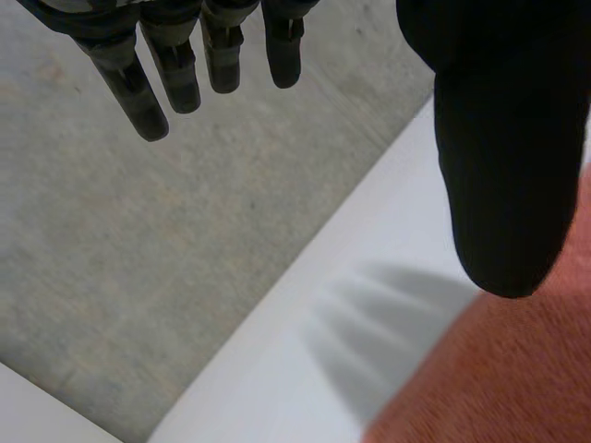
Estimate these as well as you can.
Quick one: depth of the surface at (139, 184)? 53.9 cm
Depth reading at the surface at (183, 175)? 55.2 cm
How far does the surface at (183, 175) sit from the surface at (164, 157)? 3.8 cm
Please report the distance between the lens and the surface at (174, 148). 54.1 cm
Tell me the distance from the viewpoint to the surface at (164, 157). 54.0 cm
Depth to the surface at (164, 156), please. 54.0 cm
